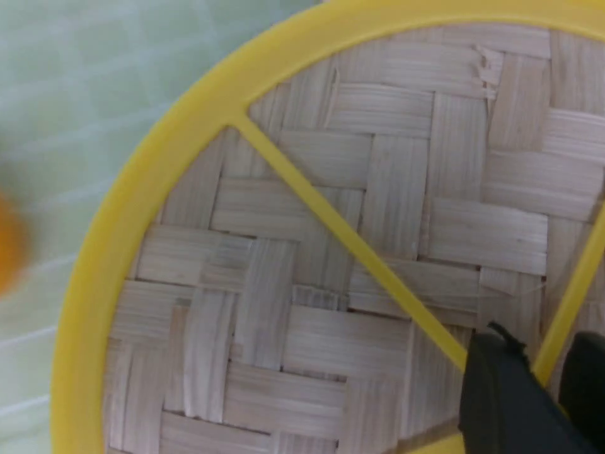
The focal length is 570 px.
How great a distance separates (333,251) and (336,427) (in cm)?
4.0

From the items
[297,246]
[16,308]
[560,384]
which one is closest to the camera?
[560,384]

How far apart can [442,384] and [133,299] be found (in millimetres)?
75

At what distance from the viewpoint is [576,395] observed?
0.338 feet

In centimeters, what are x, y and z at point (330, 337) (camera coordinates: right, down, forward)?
(0.6, 2.5, 13.0)

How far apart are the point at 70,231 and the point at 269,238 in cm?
27.4

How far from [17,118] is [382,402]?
13.79 inches

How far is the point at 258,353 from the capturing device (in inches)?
5.16

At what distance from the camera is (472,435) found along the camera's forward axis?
10.6 cm

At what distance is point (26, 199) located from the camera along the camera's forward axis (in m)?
0.376

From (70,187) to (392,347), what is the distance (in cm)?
30.7

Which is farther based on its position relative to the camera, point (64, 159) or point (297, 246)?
point (64, 159)

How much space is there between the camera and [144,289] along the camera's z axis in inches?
5.45

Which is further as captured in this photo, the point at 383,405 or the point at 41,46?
the point at 41,46

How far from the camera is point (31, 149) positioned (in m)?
0.382

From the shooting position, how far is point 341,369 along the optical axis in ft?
0.422

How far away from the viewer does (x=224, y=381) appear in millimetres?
131

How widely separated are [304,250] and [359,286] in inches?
0.61

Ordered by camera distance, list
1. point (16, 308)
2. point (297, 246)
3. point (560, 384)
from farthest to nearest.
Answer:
1. point (16, 308)
2. point (297, 246)
3. point (560, 384)

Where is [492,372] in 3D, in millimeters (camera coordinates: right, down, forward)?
(33, 25, 98)

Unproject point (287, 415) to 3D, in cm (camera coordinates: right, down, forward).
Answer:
(-0.3, 4.2, 12.8)

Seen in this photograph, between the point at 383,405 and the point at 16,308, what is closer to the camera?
the point at 383,405

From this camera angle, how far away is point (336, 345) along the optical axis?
0.129m
